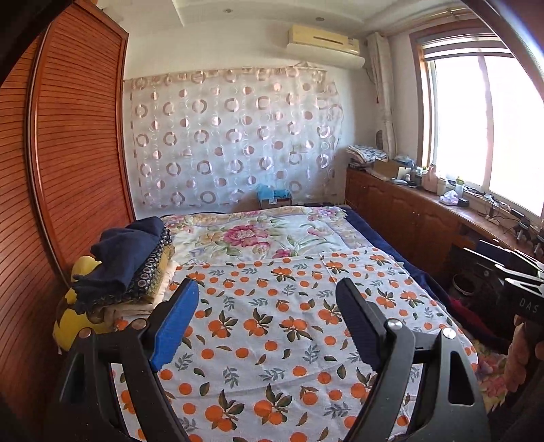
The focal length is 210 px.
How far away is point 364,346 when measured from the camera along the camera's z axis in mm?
71

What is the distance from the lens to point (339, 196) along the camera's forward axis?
7.428 feet

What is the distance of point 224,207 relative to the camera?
83.71 inches

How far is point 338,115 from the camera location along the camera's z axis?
1894mm

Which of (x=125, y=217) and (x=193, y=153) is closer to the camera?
(x=125, y=217)

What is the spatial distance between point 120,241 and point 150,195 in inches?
74.53

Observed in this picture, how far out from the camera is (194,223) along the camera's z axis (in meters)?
1.316

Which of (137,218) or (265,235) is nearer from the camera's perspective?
(265,235)

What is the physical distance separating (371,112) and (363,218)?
49.51 inches

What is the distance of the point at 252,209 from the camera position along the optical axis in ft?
7.123

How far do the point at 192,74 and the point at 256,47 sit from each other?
682mm

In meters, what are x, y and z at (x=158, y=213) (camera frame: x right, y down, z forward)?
(-1.139, -0.165, 2.030)

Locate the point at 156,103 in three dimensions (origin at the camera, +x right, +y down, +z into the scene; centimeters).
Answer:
(-104.8, -119.1, 155.1)

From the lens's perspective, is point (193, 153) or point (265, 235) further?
point (193, 153)

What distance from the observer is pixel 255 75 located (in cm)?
163.3

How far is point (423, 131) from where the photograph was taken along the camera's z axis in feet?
4.475

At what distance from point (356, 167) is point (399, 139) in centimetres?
58.9

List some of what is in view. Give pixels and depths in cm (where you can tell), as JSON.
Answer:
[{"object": "bright window", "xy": [486, 126]}, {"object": "air conditioner", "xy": [323, 43]}, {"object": "slatted wooden wardrobe", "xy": [75, 163]}, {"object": "circle-patterned curtain", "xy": [235, 136], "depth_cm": 186.1}, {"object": "orange-print cloth", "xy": [272, 323], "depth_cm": 33.7}]
